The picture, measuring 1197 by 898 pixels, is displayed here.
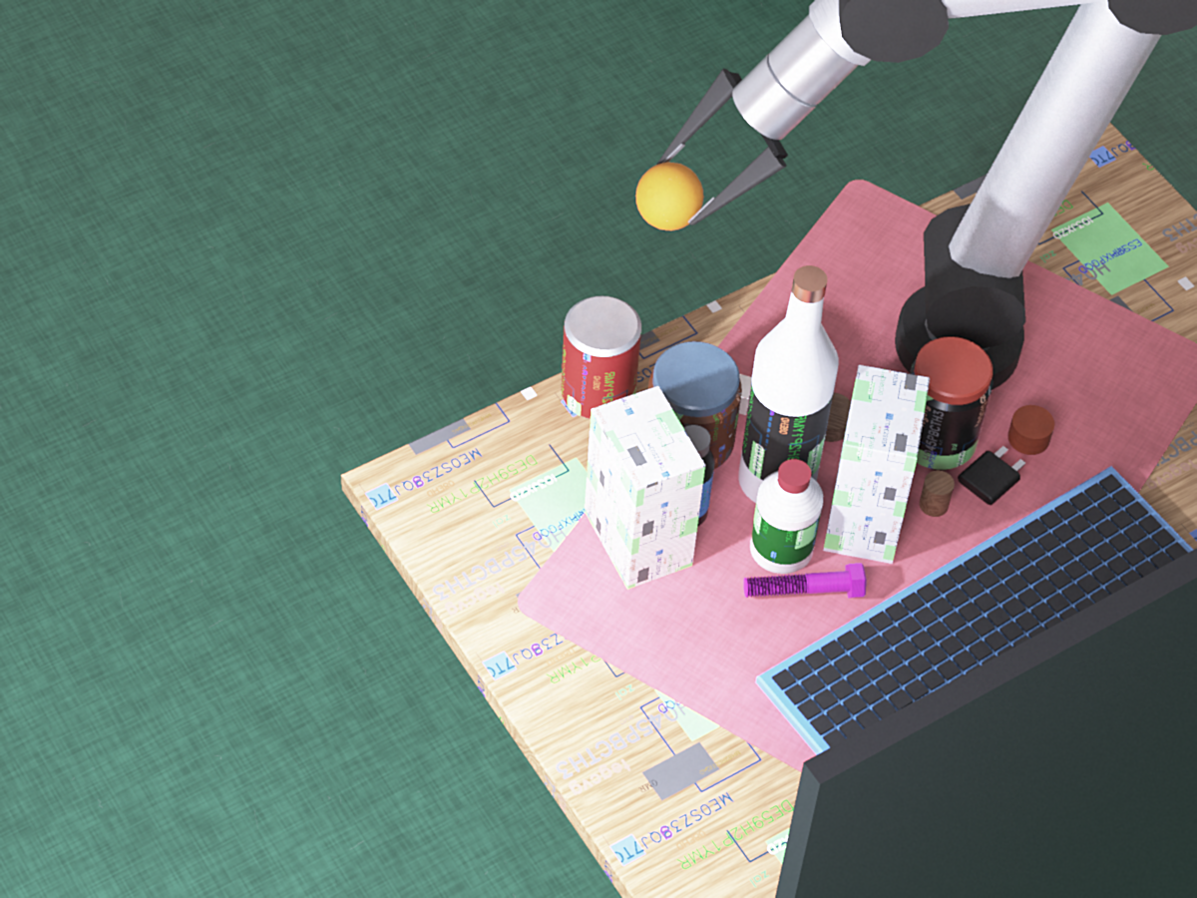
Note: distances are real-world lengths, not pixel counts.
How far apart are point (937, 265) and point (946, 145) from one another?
1.23 meters

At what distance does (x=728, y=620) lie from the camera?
8.255ft

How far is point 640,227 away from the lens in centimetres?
368.3

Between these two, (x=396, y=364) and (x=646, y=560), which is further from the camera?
(x=396, y=364)

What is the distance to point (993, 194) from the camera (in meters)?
2.51

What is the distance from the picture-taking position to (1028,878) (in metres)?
2.25

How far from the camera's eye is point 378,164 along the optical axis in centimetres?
373.1

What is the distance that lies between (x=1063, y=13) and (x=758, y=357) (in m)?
1.69

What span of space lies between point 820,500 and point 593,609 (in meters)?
0.23

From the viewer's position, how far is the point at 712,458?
2.52 meters

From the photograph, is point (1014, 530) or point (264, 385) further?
point (264, 385)

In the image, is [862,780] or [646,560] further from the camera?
[646,560]

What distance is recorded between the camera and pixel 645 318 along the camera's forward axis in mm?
3589

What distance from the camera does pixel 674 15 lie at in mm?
3927

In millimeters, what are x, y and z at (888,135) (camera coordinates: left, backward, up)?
(-409, -3805, 443)

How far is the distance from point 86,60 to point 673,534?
1.68 metres

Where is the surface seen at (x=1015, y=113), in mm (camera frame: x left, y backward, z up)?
(-595, -3841, 478)
